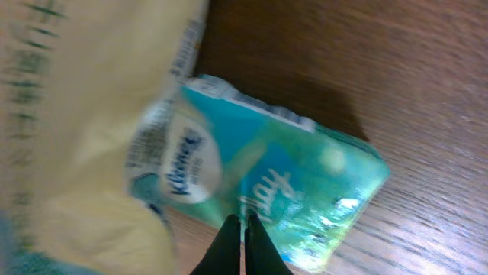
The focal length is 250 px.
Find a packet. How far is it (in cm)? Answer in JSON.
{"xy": [253, 159], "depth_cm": 8.7}
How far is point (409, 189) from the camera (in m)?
0.099
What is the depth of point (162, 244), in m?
0.095
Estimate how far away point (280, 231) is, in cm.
9.2
